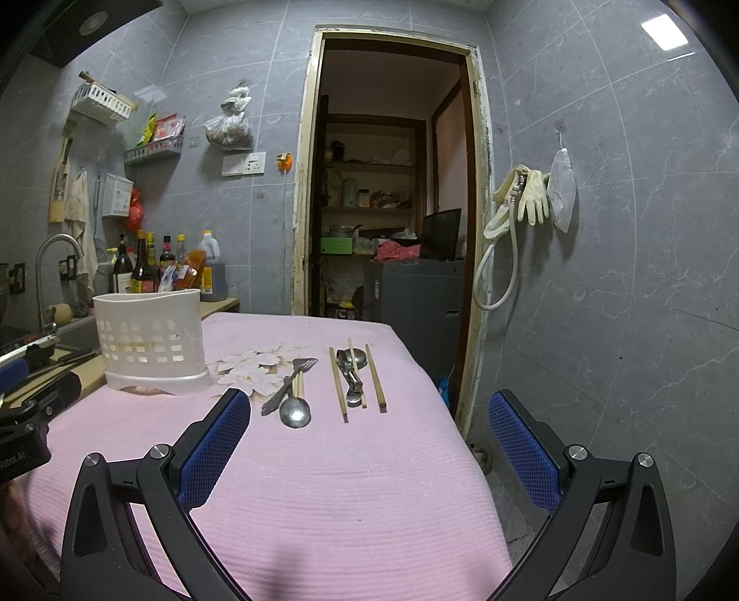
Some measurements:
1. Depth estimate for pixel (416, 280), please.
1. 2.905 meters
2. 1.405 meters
2. 1.405 meters
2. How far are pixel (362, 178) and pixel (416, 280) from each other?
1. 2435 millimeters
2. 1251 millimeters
2. 1251 millimeters
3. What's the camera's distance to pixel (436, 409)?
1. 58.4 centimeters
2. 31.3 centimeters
2. 31.3 centimeters
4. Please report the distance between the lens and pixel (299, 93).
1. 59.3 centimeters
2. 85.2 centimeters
2. 85.2 centimeters
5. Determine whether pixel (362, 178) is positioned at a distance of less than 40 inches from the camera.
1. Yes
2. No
2. No
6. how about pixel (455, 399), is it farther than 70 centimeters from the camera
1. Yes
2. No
1. Yes
